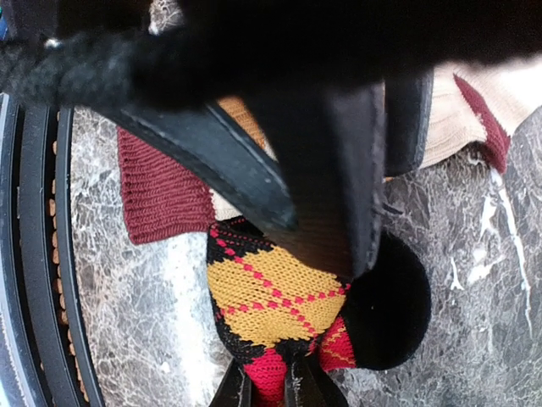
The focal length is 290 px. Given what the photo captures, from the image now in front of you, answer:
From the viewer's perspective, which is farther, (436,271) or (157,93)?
(436,271)

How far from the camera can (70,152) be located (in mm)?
109

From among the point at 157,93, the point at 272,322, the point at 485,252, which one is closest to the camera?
the point at 157,93

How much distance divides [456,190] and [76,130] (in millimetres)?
169

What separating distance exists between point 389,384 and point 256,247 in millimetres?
100

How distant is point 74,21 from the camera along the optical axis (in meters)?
0.028

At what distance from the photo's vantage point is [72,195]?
0.110 meters

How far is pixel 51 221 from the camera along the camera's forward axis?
11.1 centimetres

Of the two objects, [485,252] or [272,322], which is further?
[485,252]

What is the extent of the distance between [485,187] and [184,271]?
0.136 meters

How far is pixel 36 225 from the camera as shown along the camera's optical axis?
0.362 feet

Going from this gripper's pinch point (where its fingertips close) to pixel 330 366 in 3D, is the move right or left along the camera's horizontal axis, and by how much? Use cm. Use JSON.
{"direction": "right", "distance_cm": 2.5}

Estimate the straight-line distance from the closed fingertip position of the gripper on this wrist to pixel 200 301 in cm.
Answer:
3.2

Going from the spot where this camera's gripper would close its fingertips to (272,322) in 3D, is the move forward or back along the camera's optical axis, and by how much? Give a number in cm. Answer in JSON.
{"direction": "back", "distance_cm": 2.2}

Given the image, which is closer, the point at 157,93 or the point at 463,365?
the point at 157,93

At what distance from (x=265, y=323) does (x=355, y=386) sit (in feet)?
0.243

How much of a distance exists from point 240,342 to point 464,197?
0.107 m

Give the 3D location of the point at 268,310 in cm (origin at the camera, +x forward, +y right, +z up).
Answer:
(7.2, 0.1, -2.8)

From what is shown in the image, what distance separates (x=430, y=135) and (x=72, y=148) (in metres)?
0.150

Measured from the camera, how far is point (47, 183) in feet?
0.363

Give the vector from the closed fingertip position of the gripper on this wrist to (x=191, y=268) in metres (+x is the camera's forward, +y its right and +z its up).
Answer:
(0.015, -0.028, 0.027)

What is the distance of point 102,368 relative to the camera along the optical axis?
4.35 inches

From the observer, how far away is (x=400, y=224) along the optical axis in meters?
0.107

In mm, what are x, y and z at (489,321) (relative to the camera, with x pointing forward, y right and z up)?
(105, 113, -59)

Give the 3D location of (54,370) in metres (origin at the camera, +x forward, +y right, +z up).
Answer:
(0.111, -0.114, -0.091)

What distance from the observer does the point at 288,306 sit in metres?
0.072

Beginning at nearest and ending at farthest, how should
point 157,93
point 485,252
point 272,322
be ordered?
point 157,93
point 272,322
point 485,252
